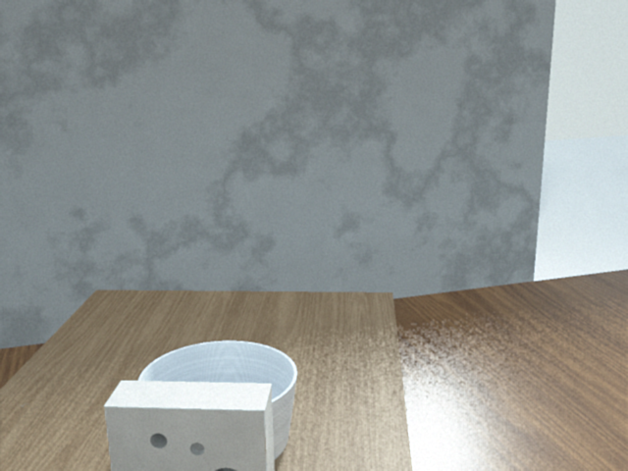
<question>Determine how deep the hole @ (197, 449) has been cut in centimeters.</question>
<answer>Around 0.5 cm</answer>
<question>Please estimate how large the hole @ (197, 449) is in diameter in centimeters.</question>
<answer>Around 0.8 cm</answer>
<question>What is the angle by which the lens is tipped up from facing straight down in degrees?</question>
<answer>Around 73 deg</answer>
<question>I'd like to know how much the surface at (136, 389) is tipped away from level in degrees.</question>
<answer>Around 0 deg</answer>
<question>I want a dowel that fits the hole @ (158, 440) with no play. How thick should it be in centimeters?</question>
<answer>Around 0.9 cm</answer>
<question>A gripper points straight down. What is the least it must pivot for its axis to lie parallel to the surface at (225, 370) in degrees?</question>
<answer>Around 8 deg</answer>
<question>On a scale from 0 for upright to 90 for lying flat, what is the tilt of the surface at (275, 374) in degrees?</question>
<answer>Around 8 deg</answer>
